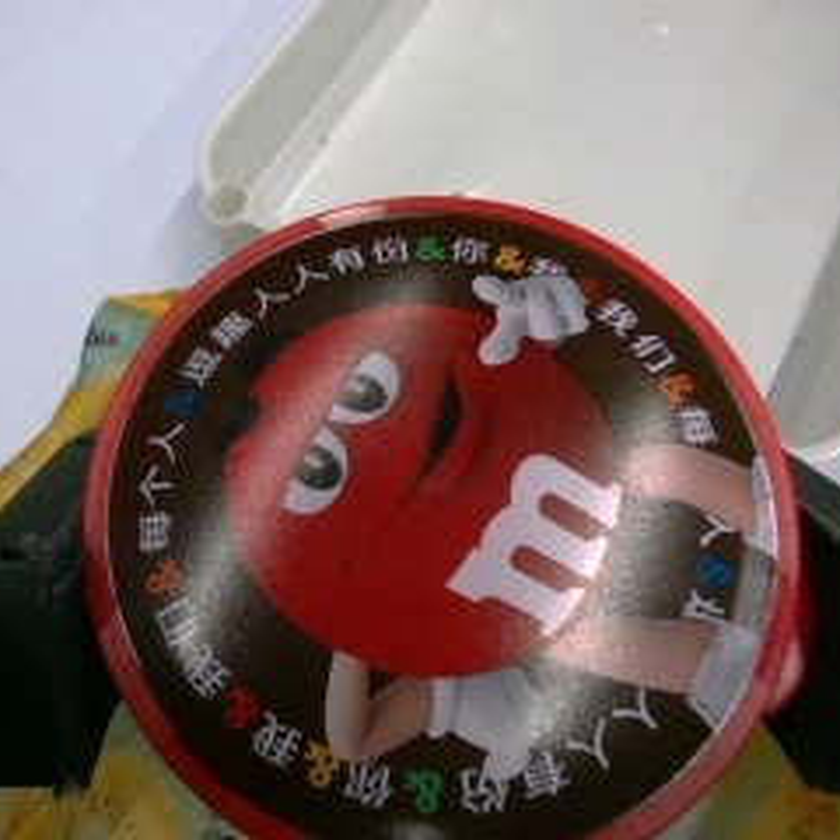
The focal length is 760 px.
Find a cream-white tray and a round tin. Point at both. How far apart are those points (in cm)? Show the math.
Cream-white tray: at (757, 134), depth: about 26.4 cm
Round tin: at (442, 509), depth: about 7.1 cm
Offset in the image plane: about 17.3 cm
Depth offset = 26.4 - 7.1 = 19.3 cm
Distance = sqrt(offset in the image plane^2 + depth offset^2) = sqrt(17.3^2 + 19.3^2) = 25.9 cm
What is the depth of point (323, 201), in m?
0.278
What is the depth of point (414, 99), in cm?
28.9
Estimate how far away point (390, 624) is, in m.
0.068
